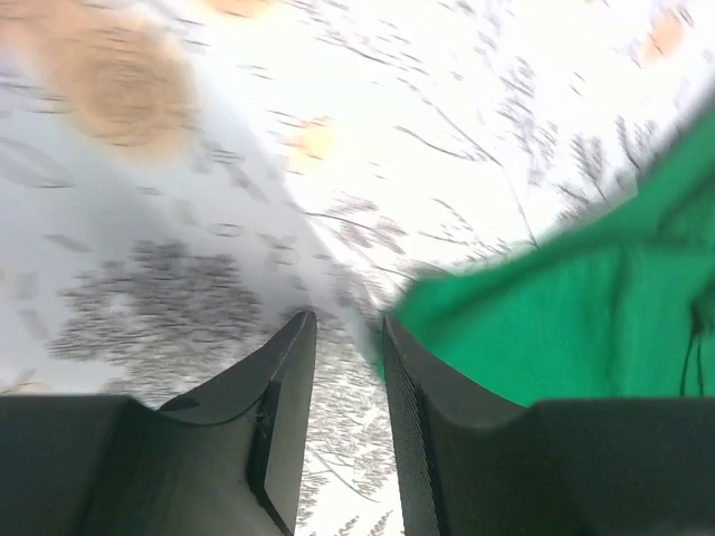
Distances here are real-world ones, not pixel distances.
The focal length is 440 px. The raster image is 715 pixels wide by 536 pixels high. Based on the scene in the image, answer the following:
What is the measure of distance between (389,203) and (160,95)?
0.240 ft

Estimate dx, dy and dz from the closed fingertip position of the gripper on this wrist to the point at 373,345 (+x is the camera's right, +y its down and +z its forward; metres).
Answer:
(0.011, 0.010, 0.016)

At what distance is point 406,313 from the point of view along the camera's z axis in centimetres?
16.4

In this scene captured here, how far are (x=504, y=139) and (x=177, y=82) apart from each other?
10.3 cm

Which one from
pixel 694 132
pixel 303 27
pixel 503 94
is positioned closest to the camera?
pixel 303 27

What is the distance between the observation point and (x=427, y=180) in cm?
14.4

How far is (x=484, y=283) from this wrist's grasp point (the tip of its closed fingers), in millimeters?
58

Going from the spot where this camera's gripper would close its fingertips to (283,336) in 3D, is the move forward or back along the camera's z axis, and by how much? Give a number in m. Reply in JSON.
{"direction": "back", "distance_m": 0.029}

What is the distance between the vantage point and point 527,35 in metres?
0.14

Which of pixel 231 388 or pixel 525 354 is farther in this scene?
pixel 525 354

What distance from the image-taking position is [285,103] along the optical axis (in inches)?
4.75

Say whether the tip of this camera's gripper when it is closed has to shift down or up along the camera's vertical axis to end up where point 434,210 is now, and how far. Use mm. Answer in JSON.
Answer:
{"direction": "up", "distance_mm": 39}

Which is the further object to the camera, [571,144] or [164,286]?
[571,144]

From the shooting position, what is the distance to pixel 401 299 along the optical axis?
0.527ft

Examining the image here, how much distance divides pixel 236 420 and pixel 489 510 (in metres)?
0.04

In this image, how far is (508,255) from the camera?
16.9 cm

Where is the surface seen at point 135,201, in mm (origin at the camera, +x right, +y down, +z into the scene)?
(-58, -19, 119)

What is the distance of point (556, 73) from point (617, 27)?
0.03 metres

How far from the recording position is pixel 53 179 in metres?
0.11

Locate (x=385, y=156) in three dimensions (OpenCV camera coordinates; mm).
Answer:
(12, -36, 137)

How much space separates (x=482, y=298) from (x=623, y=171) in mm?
76

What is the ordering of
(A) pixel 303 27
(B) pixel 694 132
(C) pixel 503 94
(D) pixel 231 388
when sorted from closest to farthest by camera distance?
(D) pixel 231 388
(A) pixel 303 27
(C) pixel 503 94
(B) pixel 694 132

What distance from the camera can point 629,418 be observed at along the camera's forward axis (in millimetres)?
33

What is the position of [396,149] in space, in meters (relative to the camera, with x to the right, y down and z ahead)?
(0.015, -0.038, 0.136)

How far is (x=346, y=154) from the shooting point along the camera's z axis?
0.13 m

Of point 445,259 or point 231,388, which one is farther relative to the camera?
point 445,259

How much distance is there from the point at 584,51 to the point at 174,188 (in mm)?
138
